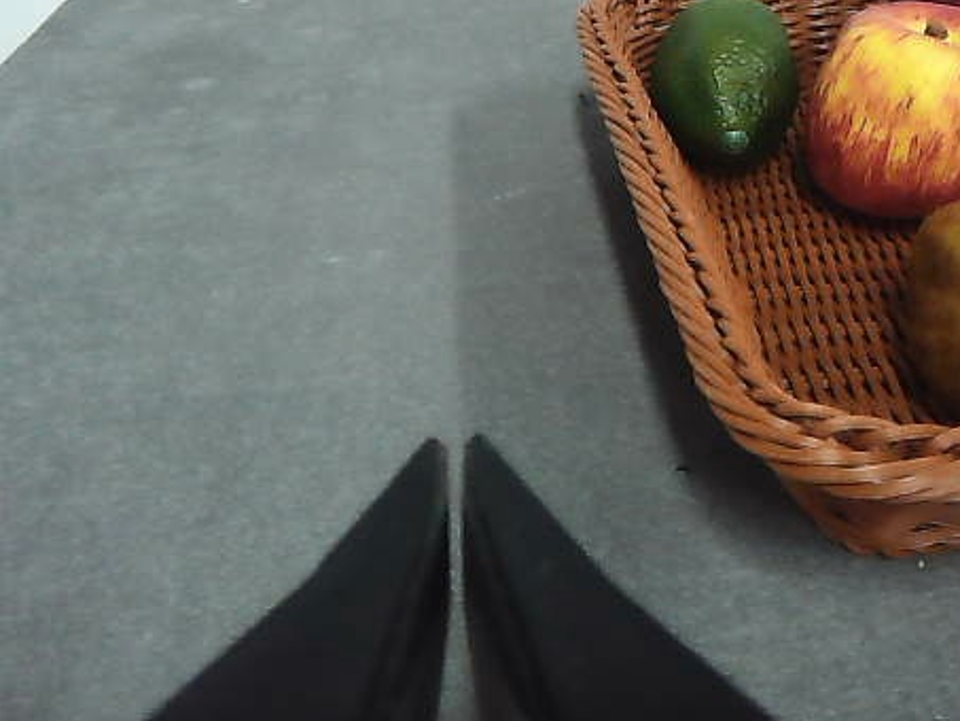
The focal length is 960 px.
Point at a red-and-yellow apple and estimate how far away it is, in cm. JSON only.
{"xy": [922, 94], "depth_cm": 30.3}
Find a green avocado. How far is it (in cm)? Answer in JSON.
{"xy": [725, 79], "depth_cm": 35.6}
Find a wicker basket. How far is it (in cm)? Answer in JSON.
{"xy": [783, 285], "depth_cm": 31.9}
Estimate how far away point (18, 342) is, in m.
0.346
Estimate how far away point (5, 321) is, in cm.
35.8
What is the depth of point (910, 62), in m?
0.306
